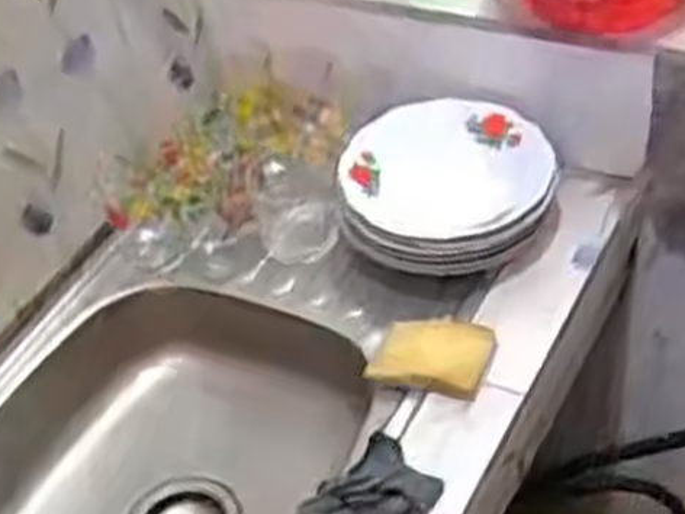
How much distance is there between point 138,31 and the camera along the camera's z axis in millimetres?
1209

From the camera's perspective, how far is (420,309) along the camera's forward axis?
3.707 feet

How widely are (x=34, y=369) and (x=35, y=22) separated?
32.7 cm

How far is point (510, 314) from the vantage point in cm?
116.0

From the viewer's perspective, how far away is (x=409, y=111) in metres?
1.20

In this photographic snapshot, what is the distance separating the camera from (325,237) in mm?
1157

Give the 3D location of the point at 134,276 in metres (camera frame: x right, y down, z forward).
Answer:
(-0.208, 0.021, 1.184)

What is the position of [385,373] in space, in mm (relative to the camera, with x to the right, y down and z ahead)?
(38, 104, 1023)

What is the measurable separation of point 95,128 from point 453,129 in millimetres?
353

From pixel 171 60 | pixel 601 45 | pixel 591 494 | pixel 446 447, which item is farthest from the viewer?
pixel 591 494

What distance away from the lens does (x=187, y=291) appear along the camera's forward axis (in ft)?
3.82

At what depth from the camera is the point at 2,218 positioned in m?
1.12

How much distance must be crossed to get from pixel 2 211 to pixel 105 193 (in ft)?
0.32

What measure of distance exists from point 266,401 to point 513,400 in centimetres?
26.7

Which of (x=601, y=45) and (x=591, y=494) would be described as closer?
(x=601, y=45)

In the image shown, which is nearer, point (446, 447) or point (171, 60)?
point (446, 447)

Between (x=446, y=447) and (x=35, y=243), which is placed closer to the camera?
(x=446, y=447)

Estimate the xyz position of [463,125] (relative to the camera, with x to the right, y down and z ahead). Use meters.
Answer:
(0.125, -0.134, 1.193)

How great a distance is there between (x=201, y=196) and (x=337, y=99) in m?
0.19

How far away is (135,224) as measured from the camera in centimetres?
117.4

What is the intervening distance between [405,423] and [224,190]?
317mm

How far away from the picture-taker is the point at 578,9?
3.682 feet

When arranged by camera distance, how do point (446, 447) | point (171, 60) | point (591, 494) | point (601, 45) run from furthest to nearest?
point (591, 494) → point (171, 60) → point (601, 45) → point (446, 447)
